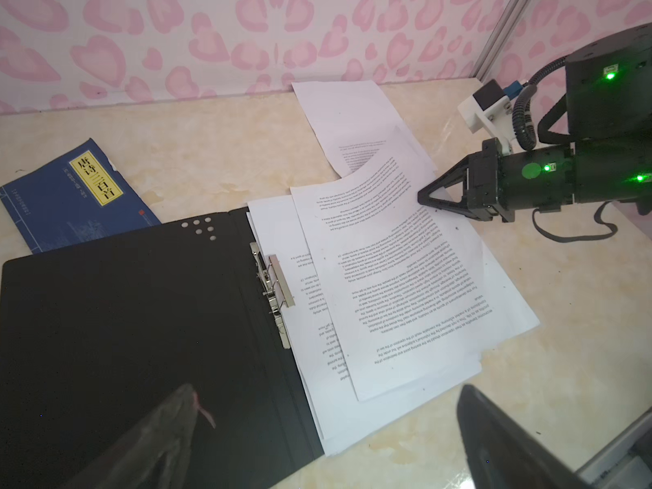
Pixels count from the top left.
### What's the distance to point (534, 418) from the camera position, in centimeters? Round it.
Roughly 32 cm from the viewpoint.

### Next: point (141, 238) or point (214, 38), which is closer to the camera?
Point (141, 238) is nearer.

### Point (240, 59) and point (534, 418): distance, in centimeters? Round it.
Best guess: 71 cm.

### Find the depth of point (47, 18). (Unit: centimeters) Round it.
The depth is 40 cm.

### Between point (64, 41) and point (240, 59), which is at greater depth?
Point (240, 59), I'd say.

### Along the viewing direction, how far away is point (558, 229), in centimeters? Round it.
50 cm, roughly.

